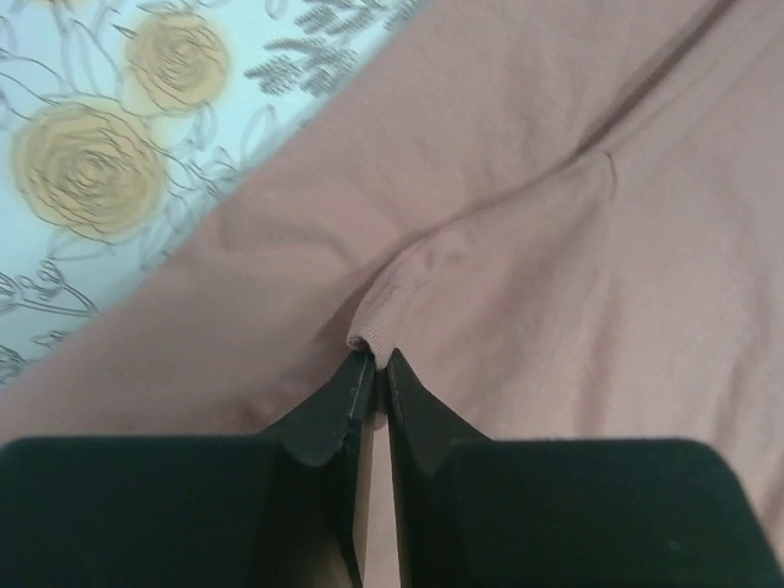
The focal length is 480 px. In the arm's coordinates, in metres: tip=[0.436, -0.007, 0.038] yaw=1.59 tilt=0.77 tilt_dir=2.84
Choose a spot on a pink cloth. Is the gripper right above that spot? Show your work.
Pink cloth: pixel (589, 290)
Where the gripper would land: (377, 356)
Offset right in the picture ≈ 0.093 m
Offset up in the picture ≈ 0.015 m
Picture right, in the arm's axes = (cos(yaw), sin(yaw)) = (cos(1.59), sin(1.59)) = (-0.019, 1.000)
Picture up, in the arm's axes = (-sin(yaw), cos(yaw)) = (-1.000, -0.019)
Move = offset right × picture right + offset up × picture up = 0.093 × (-0.019, 1.000) + 0.015 × (-1.000, -0.019) = (-0.017, 0.093) m
Target = tip + move = (0.436, -0.007) + (-0.017, 0.093) = (0.419, 0.086) m
Distance to move = √((-0.017)² + 0.093²) = 0.095 m
Lined up (within 0.02 m)? 0.095 ≥ 0.02, so no
